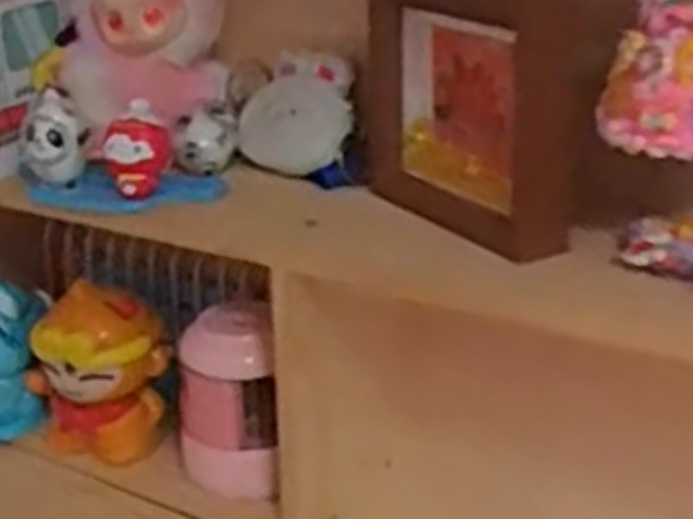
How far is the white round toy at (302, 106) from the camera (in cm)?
64.5
